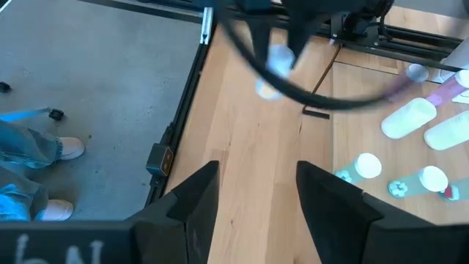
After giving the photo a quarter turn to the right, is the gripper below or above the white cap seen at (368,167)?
Above.

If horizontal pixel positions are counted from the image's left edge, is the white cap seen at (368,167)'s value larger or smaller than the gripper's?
Larger.

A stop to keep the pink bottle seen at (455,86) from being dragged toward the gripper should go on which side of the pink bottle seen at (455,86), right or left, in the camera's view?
Left.

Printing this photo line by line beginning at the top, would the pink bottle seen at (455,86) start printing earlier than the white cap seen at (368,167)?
Yes.

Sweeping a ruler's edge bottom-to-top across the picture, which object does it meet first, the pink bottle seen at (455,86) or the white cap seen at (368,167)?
The white cap.

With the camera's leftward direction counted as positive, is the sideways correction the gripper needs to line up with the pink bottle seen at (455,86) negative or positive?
Negative.

